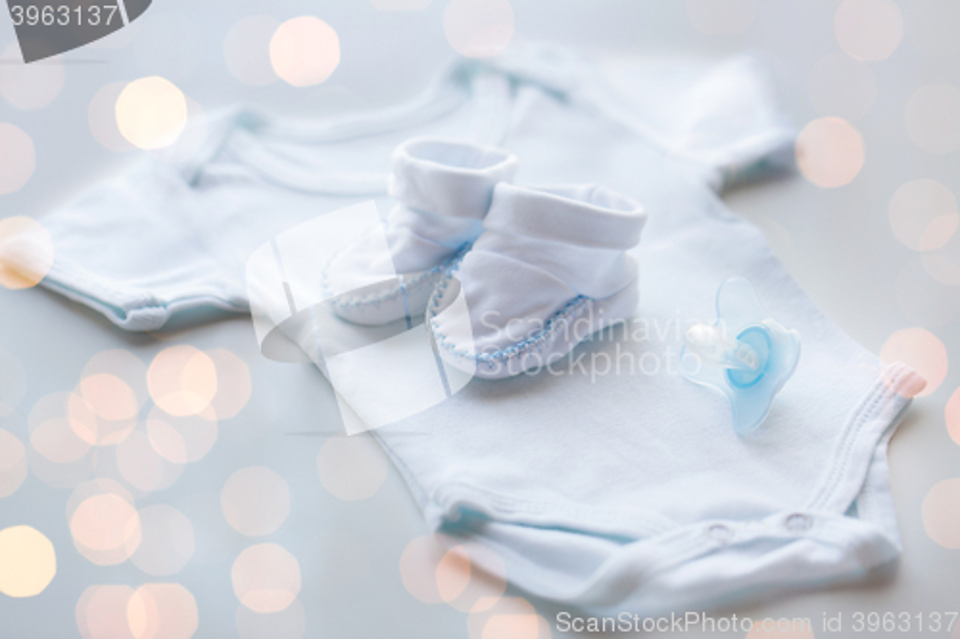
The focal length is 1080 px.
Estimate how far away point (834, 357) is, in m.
0.355
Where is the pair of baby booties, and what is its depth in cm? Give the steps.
Position in the image: (492, 258)
Edge pixels: (346, 246), (634, 273)
Size in pixels = sqrt((634 - 346)**2 + (273 - 246)**2) = 289 px
Actual size ~ 9.5 cm
Depth = focal length * actual size / size in pixels = 1080 * 9.5 / 289 = 35.5 cm
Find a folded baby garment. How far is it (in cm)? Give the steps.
Position in the image: (588, 417)
Edge pixels: (143, 164), (888, 486)
Size in pixels = sqrt((888 - 143)**2 + (486 - 164)**2) = 812 px
Actual size ~ 26.5 cm
Depth = focal length * actual size / size in pixels = 1080 * 26.5 / 812 = 35.2 cm
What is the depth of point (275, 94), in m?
0.492
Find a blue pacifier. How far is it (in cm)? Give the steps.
Position in the image: (742, 354)
Edge pixels: (726, 281), (755, 428)
Size in pixels = sqrt((755 - 726)**2 + (428 - 281)**2) = 150 px
Actual size ~ 4.7 cm
Depth = focal length * actual size / size in pixels = 1080 * 4.7 / 150 = 33.8 cm
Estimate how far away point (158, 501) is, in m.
0.321
